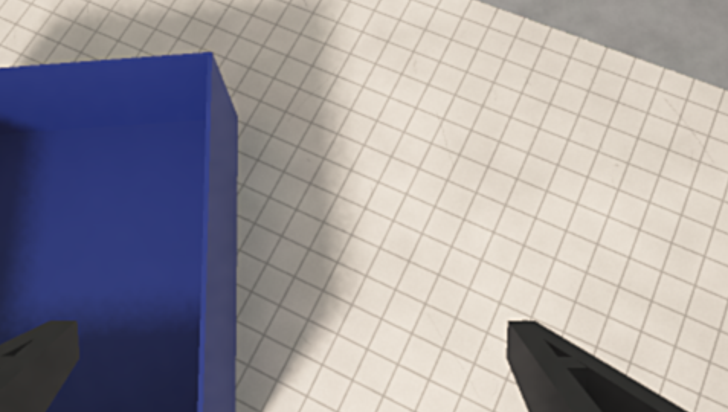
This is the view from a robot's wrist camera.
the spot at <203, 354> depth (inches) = 11.8
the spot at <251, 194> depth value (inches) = 15.5
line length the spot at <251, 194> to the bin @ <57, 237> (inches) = 3.9
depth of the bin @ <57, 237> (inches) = 15.1
